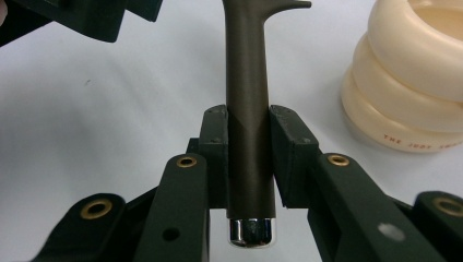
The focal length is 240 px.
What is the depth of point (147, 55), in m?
0.29
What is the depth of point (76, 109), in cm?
25.7
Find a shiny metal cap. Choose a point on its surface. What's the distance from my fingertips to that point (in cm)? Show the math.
Where the fingertips would meet: pixel (249, 149), depth ≈ 11.2 cm
Shiny metal cap: pixel (252, 235), depth ≈ 8.5 cm
Forward = object depth - fingertip depth = 8.5 - 11.2 = -2.7 cm
Right of the fingertips ≈ -0.1 cm
Down from the fingertips ≈ 2.9 cm
Total distance = √(forward² + right² + down²) = √((-2.7)² + (-0.1)² + 2.9²) = 4.0 cm
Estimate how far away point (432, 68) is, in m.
0.12
